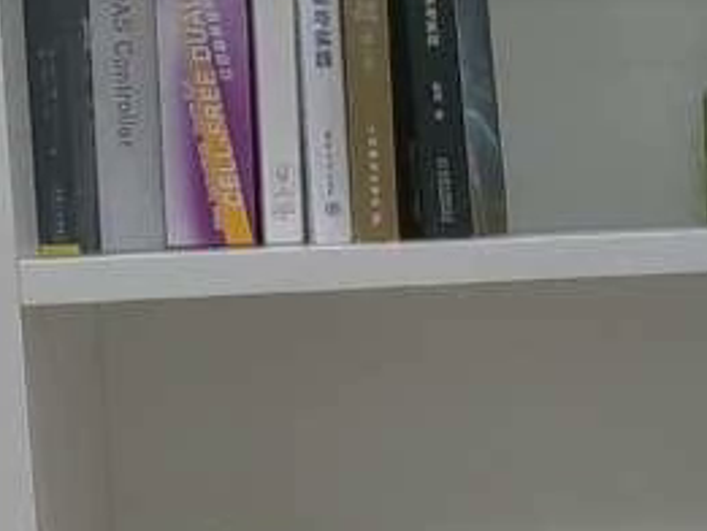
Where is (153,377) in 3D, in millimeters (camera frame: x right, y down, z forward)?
(-123, 70, 672)

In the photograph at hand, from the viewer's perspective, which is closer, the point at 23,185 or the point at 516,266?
the point at 516,266

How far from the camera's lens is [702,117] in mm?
701

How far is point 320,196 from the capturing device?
49.0cm

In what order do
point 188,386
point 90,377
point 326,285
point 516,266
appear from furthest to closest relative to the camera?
point 188,386 → point 90,377 → point 326,285 → point 516,266

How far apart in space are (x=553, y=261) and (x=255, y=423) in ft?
0.987

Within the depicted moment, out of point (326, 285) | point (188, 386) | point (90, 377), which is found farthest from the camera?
point (188, 386)

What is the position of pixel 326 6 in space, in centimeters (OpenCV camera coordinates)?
(-1.1, -11.6, 48.5)

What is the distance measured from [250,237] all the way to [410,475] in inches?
10.14

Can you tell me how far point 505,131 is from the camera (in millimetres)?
689

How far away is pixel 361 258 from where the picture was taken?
443mm

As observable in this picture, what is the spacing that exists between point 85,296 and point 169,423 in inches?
10.23

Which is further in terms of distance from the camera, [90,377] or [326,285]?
[90,377]

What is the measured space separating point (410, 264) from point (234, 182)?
0.337 ft

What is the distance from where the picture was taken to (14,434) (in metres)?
0.428

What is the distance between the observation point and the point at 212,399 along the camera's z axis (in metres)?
0.676

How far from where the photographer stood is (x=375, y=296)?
0.525 meters

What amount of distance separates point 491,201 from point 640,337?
0.178 m

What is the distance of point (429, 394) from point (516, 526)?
0.109 meters

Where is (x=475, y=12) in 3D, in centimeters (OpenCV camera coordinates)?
(7.1, -14.5, 61.3)

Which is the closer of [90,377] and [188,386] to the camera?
[90,377]

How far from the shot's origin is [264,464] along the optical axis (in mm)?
682

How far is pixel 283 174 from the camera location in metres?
0.498
